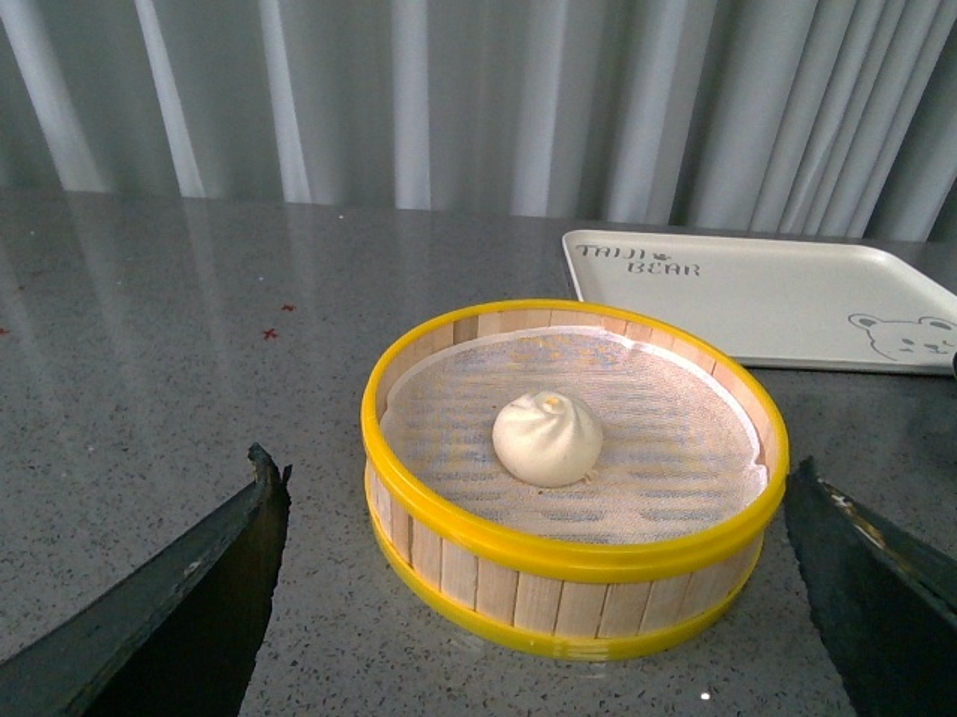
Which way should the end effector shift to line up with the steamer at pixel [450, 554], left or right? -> left
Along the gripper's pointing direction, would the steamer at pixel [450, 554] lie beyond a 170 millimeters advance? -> no
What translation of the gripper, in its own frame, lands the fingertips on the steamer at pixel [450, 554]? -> 19 millimeters left, 119 millimeters down and 96 millimeters forward
